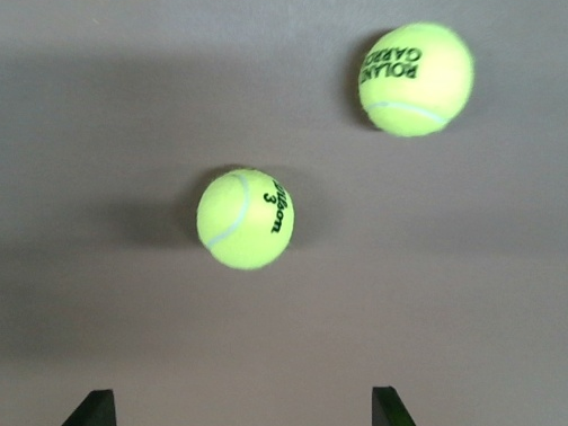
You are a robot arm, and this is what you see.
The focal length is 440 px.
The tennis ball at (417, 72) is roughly 6.7cm across.
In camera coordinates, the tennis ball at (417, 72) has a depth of 24.7cm.
